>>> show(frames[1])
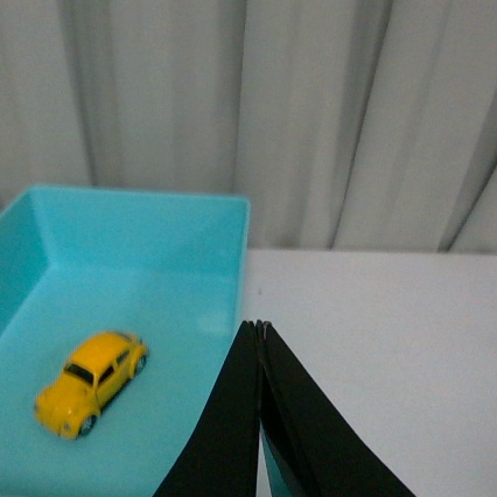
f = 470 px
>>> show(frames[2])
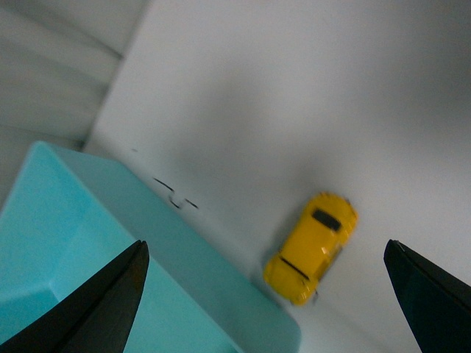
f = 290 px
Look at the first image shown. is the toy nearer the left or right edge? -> Left
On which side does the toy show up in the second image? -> Right
